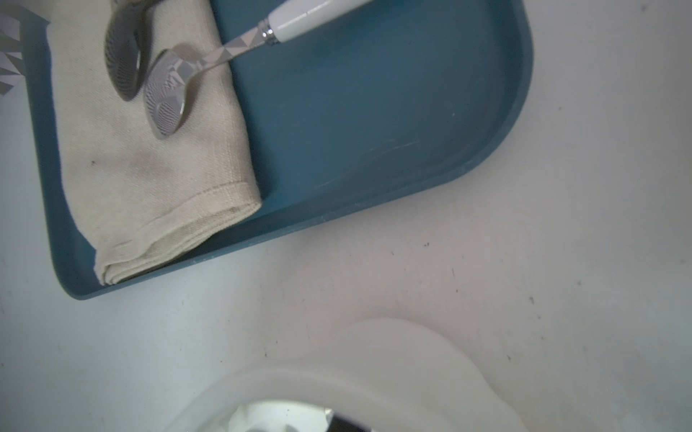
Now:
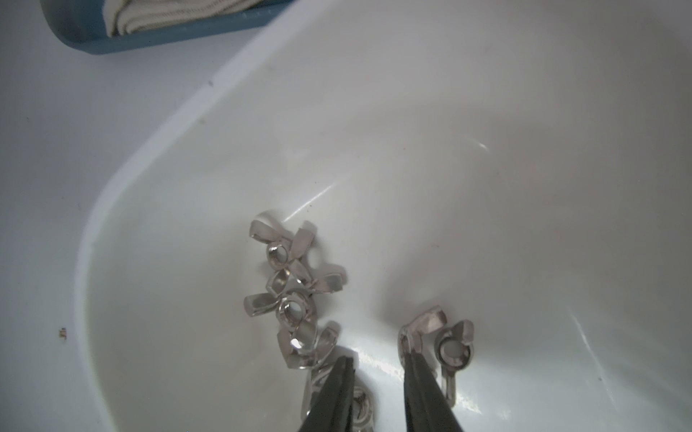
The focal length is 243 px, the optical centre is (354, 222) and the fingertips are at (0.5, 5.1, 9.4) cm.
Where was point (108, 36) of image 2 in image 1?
[102, 284]
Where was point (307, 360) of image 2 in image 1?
out of view
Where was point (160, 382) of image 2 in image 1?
out of view
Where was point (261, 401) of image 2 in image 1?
out of view
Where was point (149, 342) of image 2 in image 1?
out of view
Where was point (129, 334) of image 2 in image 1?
out of view
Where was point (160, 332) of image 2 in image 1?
out of view
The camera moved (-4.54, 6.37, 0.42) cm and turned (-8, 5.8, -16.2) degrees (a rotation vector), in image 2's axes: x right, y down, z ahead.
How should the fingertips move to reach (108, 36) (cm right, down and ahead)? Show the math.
Same point in image 1: (102, 284)
Lens distortion: small, but non-square pixels can throw off triangulation
Depth by eye ~ 13.5 cm
Right of the camera ~ -13.7 cm
Down from the camera ~ -9.7 cm
Offset = (right, down, depth) - fingertips = (-13.7, -9.7, 13.5) - (0.5, 5.1, 9.4) = (-14.2, -14.8, 4.1) cm
Would closing now pinch that exact spot? no
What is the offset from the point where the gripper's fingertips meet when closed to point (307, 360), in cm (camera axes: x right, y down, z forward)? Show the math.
Same point in image 1: out of view, so can't triangulate
Depth by eye ~ 11.8 cm
Right of the camera ~ -2.3 cm
Down from the camera ~ 6.3 cm
Offset = (right, down, depth) - fingertips = (-2.3, 6.3, 11.8) - (0.5, 5.1, 9.4) = (-2.8, 1.2, 2.4) cm
Would closing now pinch that exact spot? no
